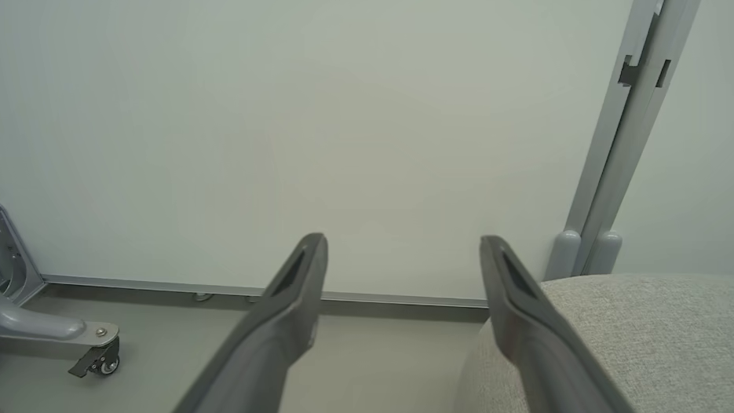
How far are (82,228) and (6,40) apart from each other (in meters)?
0.305

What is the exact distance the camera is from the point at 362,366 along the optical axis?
65.0 centimetres

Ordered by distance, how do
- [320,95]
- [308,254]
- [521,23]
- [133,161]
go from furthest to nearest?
[133,161], [320,95], [521,23], [308,254]

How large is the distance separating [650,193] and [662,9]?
0.257 m

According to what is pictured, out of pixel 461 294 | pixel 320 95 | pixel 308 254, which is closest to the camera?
pixel 308 254

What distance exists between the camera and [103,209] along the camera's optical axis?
65.5 centimetres

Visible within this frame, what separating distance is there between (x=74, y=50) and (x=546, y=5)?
60.9cm

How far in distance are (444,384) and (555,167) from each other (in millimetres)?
385

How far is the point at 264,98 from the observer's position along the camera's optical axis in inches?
21.02

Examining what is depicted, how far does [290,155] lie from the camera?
57.4 centimetres

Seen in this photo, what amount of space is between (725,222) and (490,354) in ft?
1.714

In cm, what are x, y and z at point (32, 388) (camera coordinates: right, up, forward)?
(-54.2, -29.5, 62.4)

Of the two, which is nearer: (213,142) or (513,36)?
(513,36)

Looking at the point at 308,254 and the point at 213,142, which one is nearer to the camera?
the point at 308,254

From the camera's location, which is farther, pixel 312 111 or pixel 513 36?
pixel 312 111

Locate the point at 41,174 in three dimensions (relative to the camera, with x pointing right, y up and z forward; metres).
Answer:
(-0.521, 0.051, 0.631)

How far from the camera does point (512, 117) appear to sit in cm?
51.6

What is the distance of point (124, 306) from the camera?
2.575 feet

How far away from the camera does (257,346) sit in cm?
7.7

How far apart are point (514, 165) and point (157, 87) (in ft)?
1.680

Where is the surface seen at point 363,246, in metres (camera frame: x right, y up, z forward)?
(-0.005, -0.067, 0.645)

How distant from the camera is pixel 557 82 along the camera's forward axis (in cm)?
49.0

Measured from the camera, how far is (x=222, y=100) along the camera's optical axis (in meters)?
0.541
